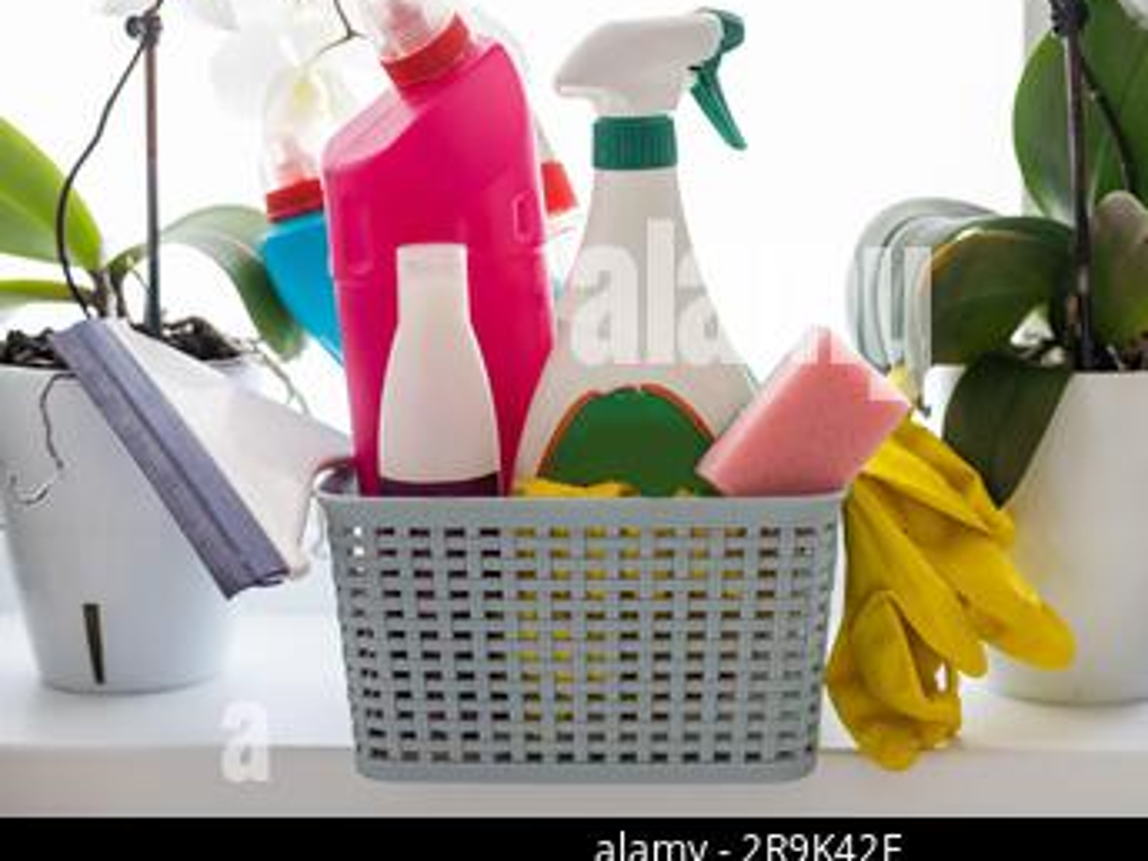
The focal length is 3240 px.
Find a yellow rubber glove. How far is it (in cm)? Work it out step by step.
Position in the image: (929, 599)
Edges: (909, 765), (939, 442)
Apparent size = sqrt((939 - 909)^2 + (765 - 442)^2) = 324 px
Physical size: about 17.4 cm
Distance = focal length * physical size / apparent size = 3240 * 17.4 / 324 = 174.0 cm
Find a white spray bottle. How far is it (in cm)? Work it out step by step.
Position in the image: (639, 275)
Edges: (625, 482), (659, 21)
Apparent size = sqrt((659 - 625)^2 + (482 - 21)^2) = 462 px
Physical size: about 24.0 cm
Distance = focal length * physical size / apparent size = 3240 * 24.0 / 462 = 168.3 cm
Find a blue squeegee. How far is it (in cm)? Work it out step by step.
Position in the image: (208, 452)
Edges: (81, 325), (305, 568)
Apparent size = sqrt((305 - 81)^2 + (568 - 325)^2) = 330 px
Physical size: about 17.3 cm
Distance = focal length * physical size / apparent size = 3240 * 17.3 / 330 = 169.9 cm
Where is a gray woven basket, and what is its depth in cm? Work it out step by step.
Position in the image: (582, 639)
Edges: (342, 625), (822, 645)
Apparent size = sqrt((822 - 342)^2 + (645 - 625)^2) = 480 px
Physical size: about 24.8 cm
Distance = focal length * physical size / apparent size = 3240 * 24.8 / 480 = 167.4 cm
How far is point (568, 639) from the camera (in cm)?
166.7
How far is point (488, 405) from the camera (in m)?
1.681
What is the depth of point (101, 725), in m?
1.779
